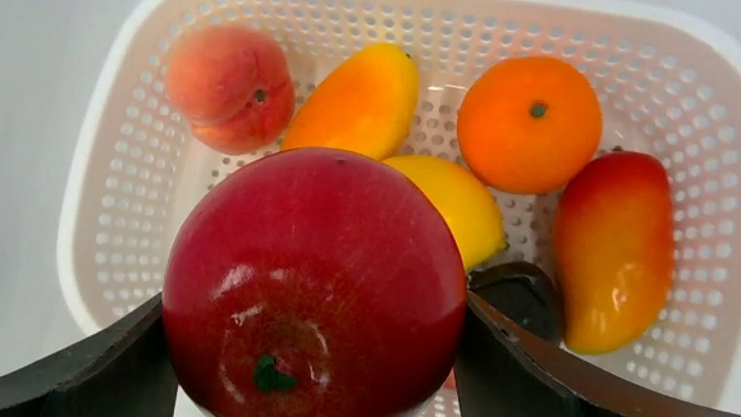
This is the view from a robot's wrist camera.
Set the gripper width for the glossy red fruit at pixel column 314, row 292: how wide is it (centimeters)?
7 cm
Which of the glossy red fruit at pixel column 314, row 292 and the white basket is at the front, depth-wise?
the glossy red fruit
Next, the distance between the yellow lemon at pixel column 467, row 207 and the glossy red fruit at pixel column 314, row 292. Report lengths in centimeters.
19 cm
